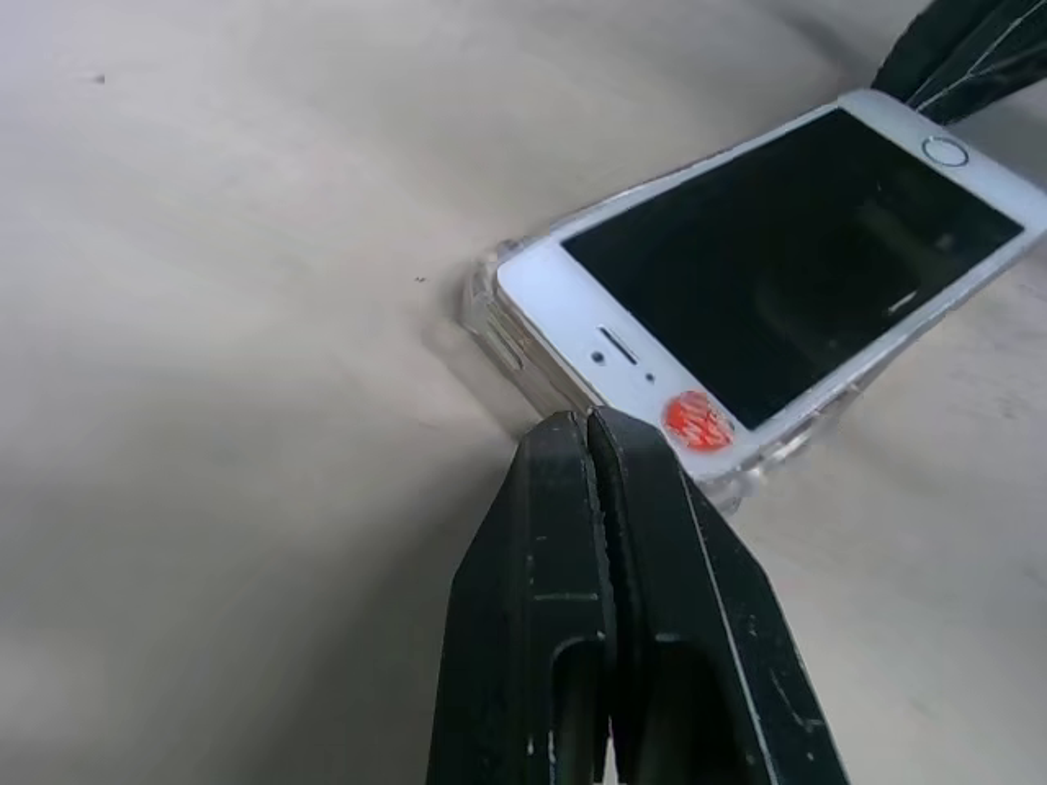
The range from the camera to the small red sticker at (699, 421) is 10.7 cm.
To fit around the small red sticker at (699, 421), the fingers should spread 1.1 cm.
